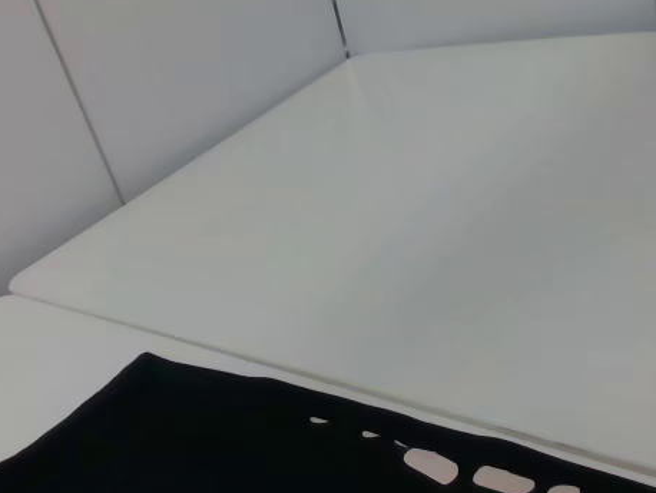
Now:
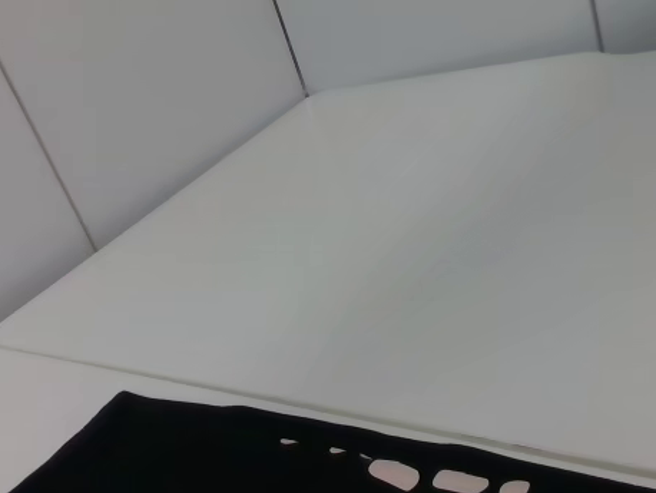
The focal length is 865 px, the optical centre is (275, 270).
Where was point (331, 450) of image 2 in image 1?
[364, 434]
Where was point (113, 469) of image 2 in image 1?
[134, 434]
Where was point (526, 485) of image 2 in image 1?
[576, 490]
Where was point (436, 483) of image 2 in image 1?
[476, 480]
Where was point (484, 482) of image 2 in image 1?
[530, 483]
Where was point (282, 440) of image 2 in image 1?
[312, 419]
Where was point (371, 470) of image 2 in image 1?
[407, 459]
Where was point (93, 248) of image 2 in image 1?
[121, 201]
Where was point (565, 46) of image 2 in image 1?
[625, 23]
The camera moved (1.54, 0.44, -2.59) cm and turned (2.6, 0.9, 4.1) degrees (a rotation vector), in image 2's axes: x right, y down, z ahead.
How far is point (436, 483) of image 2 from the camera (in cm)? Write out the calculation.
Match in image 1: (476, 480)
Lens distortion: small
With the camera's turn undone = (476, 480) rotated by (-2.6, -0.9, -4.1) degrees = (480, 507)
Shift in x = 480 - 436 = 44 px
Pixels from centre = 480 - 275 = 205 px
Depth = (focal length * move right - pixels from centre * move ahead) / shift = (865 * 1.54 - 205 * (-2.59)) / 44 = (1332.1 - (-530.95)) / 44 = 1863.05 / 44 = 42.3 cm
